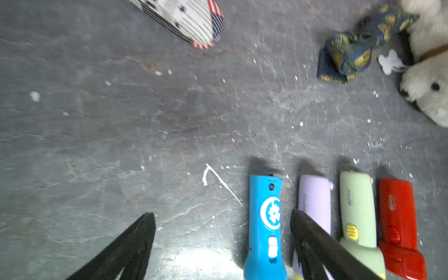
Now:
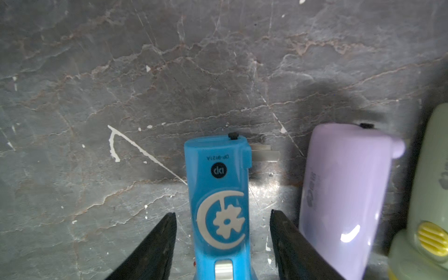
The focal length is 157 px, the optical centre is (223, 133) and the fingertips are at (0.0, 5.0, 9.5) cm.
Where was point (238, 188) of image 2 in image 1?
[278, 196]
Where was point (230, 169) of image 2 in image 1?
[276, 187]
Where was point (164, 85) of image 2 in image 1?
[239, 148]
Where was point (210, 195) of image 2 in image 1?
[268, 198]
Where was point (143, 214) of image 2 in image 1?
[210, 223]
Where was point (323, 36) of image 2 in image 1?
[300, 140]
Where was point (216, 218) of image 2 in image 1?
[270, 210]
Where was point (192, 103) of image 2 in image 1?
[249, 158]
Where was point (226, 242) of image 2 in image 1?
[274, 225]
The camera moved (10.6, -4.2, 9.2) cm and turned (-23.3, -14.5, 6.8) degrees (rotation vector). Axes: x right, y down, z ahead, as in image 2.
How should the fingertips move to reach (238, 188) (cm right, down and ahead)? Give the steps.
In image 1: (278, 196)
Lens distortion: small
With the camera's turn undone = (278, 196) rotated by (23.3, 14.5, -6.8) degrees = (326, 123)
Shift in x = 326 - 238 = 88 px
Pixels from centre = 326 - 223 = 103 px
Depth = (focal length × move right - pixels from centre × move ahead) / shift = (157 × 10.6 - 103 × 9.2) / 88 = (1664.2 - 947.6) / 88 = 716.6 / 88 = 8.1 cm
Right of the camera = (x - centre x) × depth / focal length = (238 - 223) × 8.1 / 157 = 0.8 cm
Down from the camera = (y - centre y) × depth / focal length = (188 - 133) × 8.1 / 157 = 2.8 cm
From the fingertips = (right, down, depth) - fingertips = (0.8, 2.8, 8.1) - (0.0, 5.0, 9.5) = (0.8, -2.2, -1.4) cm
Between the fingers? no
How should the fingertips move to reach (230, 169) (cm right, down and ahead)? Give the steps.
In image 1: (276, 187)
Lens distortion: small
With the camera's turn undone = (276, 187) rotated by (23.3, 14.5, -6.8) degrees = (325, 114)
Shift in x = 325 - 230 = 95 px
Pixels from centre = 325 - 223 = 102 px
Depth = (focal length × move right - pixels from centre × move ahead) / shift = (157 × 10.6 - 102 × 9.2) / 95 = (1664.2 - 938.4) / 95 = 725.8 / 95 = 7.6 cm
Right of the camera = (x - centre x) × depth / focal length = (230 - 223) × 7.6 / 157 = 0.3 cm
Down from the camera = (y - centre y) × depth / focal length = (169 - 133) × 7.6 / 157 = 1.7 cm
From the fingertips = (right, down, depth) - fingertips = (0.3, 1.7, 7.6) - (0.0, 5.0, 9.5) = (0.3, -3.3, -1.9) cm
Between the fingers? no
